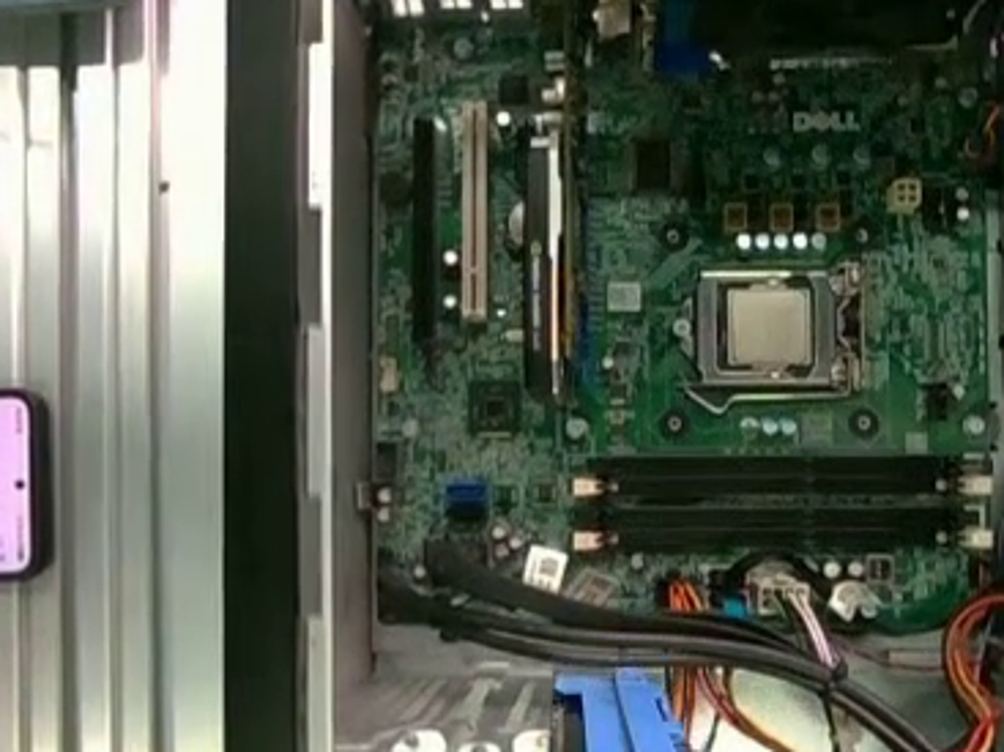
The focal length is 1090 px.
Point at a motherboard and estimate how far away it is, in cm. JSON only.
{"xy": [688, 337], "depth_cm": 42.7}
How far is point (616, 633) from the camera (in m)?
0.359
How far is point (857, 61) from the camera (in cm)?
42.9
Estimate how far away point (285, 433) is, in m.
0.277
